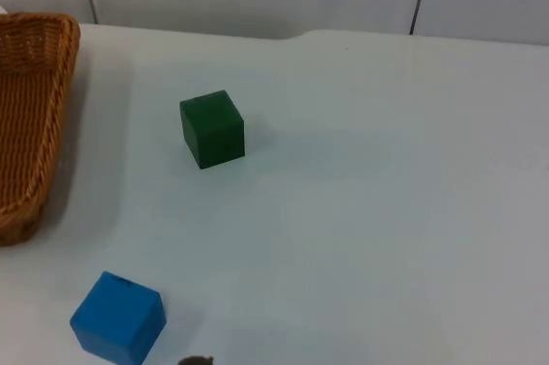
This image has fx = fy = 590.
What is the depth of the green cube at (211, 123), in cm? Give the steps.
Real span ≈ 6.5 cm
Edges: (204, 96), (223, 161)
Apparent span = √((223 - 204)² + (161 - 96)²) = 68 px
Depth = focal length · real span / apparent span = 590 · 6.5 / 68 = 56.4 cm
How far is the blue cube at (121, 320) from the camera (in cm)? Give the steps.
Real span ≈ 6.5 cm
Edges: (83, 302), (157, 338)
Apparent span = √((157 - 83)² + (338 - 302)²) = 82 px
Depth = focal length · real span / apparent span = 590 · 6.5 / 82 = 46.8 cm
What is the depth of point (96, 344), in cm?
44.4
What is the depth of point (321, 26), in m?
0.72
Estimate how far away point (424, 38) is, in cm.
70.1
